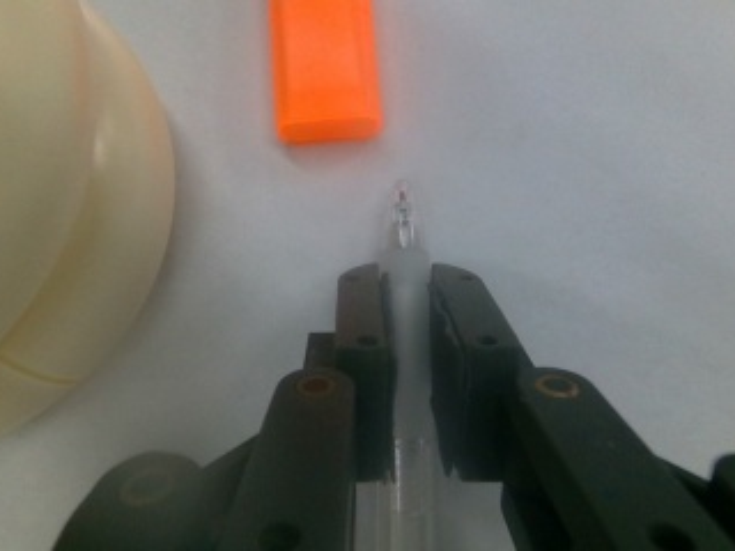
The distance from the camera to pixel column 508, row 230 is 12 centimeters.
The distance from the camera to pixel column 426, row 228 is 11 centimeters.
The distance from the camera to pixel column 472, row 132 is 12 centimeters.
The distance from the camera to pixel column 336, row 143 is 12 centimeters.
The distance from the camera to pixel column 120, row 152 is 9 centimeters.
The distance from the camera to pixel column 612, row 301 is 11 centimeters.
